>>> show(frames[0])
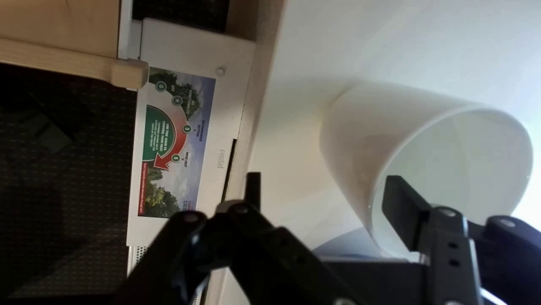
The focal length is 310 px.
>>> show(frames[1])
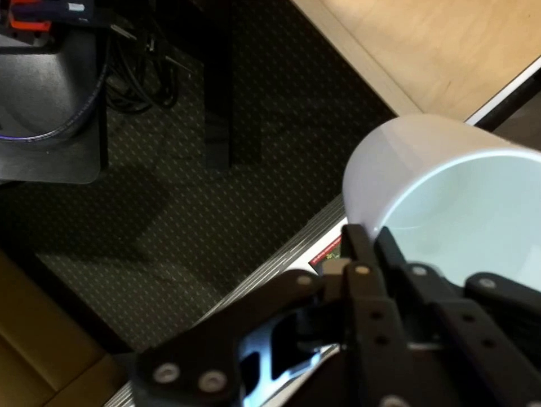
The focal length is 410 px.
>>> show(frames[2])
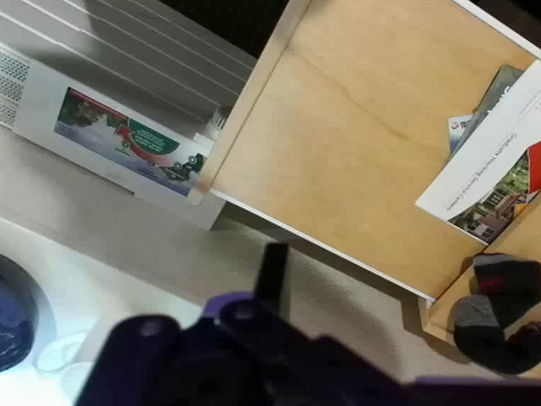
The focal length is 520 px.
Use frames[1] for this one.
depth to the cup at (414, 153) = 16.7 cm
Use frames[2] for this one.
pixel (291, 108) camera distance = 61.0 cm
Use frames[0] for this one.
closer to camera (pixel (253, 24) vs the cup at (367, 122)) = the cup at (367, 122)
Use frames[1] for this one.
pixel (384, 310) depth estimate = 9.8 cm
